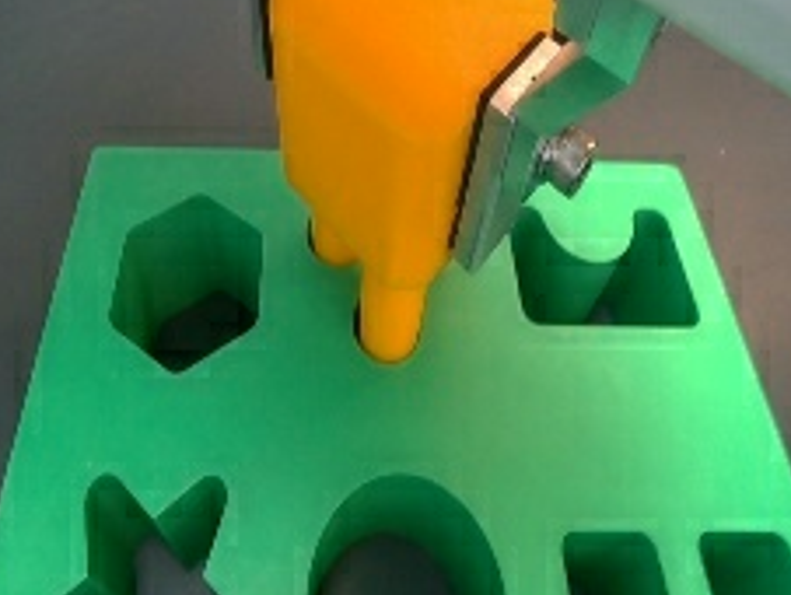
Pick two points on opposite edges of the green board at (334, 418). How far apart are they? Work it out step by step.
Real span: about 22.5 cm
Edge pixels: (22, 418), (768, 418)
Span in pixels = 768 - 22 = 746 px
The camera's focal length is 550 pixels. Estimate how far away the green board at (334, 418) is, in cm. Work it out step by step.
Depth = focal length * real span / span in pixels = 550 * 22.5 / 746 = 16.6 cm
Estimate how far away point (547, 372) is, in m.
0.171
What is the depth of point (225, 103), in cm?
28.7
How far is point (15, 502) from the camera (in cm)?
14.8
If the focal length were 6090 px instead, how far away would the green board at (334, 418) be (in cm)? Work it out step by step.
Depth = focal length * real span / span in pixels = 6090 * 22.5 / 746 = 183.7 cm
